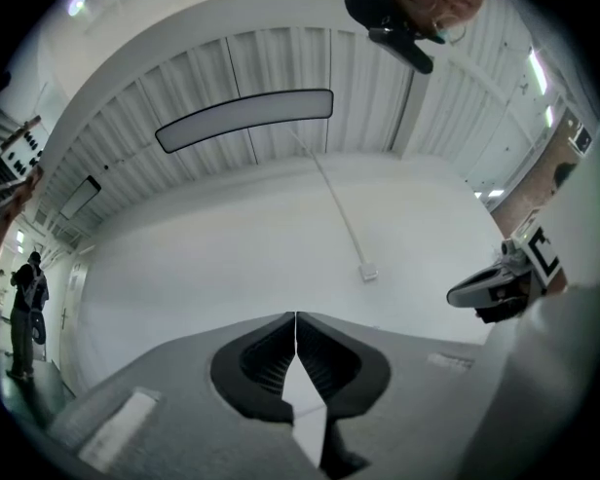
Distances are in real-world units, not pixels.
The segment joining pixel (306, 201) and pixel (309, 278) has a length of 0.60 meters.
From the lens, pixel (306, 201) is about 1.10 meters away.
The camera depth at pixel (164, 236) is 1.02 meters.
From pixel (181, 174) to pixel (164, 236) it is 0.75 meters.
